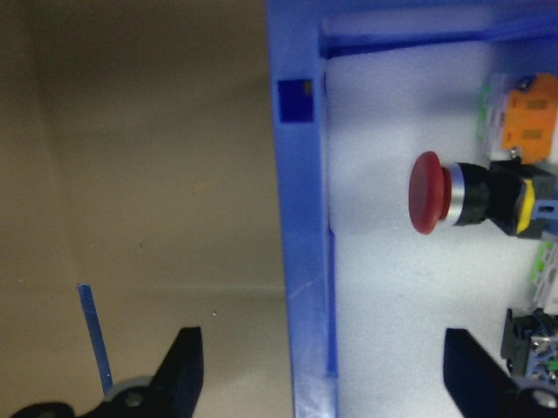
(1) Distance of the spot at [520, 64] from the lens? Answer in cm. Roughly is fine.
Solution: 19 centimeters
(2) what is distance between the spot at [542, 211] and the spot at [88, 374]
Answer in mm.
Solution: 315 millimeters
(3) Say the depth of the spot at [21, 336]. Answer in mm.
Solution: 301 millimeters
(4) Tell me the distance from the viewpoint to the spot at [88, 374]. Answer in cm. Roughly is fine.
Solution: 30 centimeters
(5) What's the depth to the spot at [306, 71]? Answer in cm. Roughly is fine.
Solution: 10 centimeters
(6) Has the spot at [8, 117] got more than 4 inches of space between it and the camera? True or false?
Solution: true
